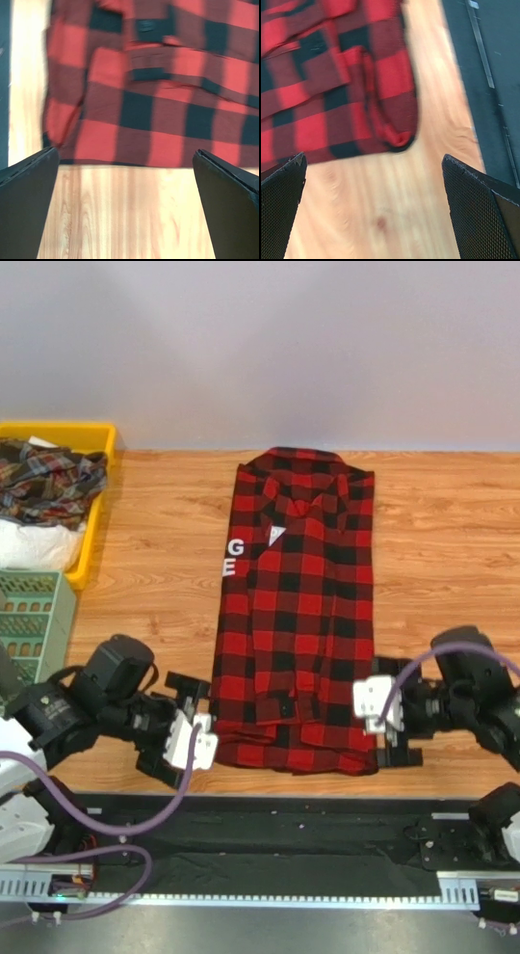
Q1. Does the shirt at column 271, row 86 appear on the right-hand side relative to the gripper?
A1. no

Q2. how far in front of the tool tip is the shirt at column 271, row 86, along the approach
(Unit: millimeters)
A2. 139 mm

